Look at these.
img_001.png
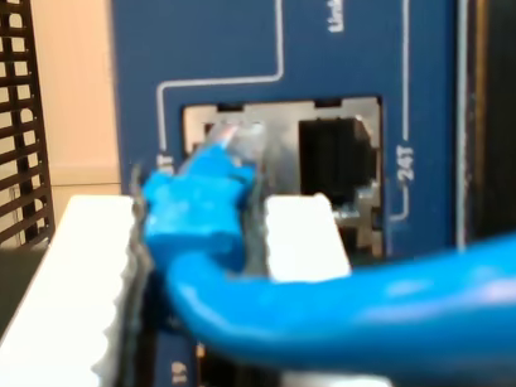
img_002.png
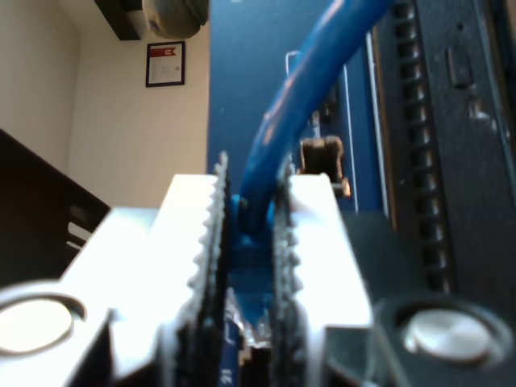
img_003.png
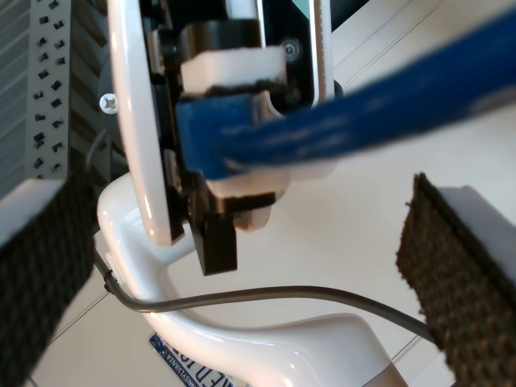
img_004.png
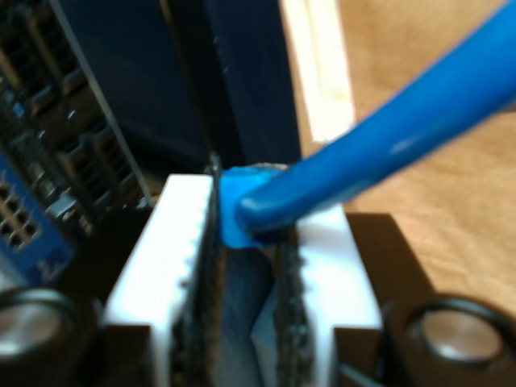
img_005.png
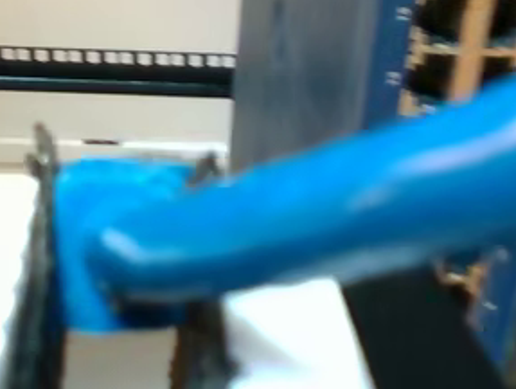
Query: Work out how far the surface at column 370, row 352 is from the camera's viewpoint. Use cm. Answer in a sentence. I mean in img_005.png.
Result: The z-distance from the camera to the surface at column 370, row 352 is 8.2 cm.
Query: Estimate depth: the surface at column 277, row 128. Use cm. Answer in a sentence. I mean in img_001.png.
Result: The estimated depth of the surface at column 277, row 128 from the camera is 10.3 cm.
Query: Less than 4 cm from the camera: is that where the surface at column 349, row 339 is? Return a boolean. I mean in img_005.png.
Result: false
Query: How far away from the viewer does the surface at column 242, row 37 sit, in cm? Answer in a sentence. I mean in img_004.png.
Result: The camera's distance to the surface at column 242, row 37 comes out to 46.0 cm.
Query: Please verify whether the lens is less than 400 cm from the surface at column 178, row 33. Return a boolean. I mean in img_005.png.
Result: true
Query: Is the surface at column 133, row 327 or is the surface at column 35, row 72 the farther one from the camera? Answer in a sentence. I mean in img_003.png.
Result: Between the surface at column 133, row 327 and the surface at column 35, row 72, the object deeper in the scene is the surface at column 35, row 72.
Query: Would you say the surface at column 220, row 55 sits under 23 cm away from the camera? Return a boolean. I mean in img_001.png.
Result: true
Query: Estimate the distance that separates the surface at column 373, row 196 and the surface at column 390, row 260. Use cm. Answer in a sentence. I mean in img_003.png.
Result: In the real scene, the surface at column 373, row 196 and the surface at column 390, row 260 are separated by 18.1 cm, point to point.
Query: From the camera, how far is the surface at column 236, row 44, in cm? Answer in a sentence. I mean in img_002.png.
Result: From where the picture was taken, the surface at column 236, row 44 is about 16.2 cm away.
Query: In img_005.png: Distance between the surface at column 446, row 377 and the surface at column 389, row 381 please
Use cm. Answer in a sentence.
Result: The surface at column 446, row 377 and the surface at column 389, row 381 are 0.4 cm apart.
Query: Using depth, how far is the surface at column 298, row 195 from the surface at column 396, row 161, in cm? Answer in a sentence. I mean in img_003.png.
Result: The surface at column 396, row 161 lies at a distance from the surface at column 298, row 195 of about 29.1 cm.
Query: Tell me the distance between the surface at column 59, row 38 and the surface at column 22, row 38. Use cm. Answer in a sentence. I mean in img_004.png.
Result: The estimated distance from the surface at column 22, row 38 to the surface at column 59, row 38 is 2.5 cm.
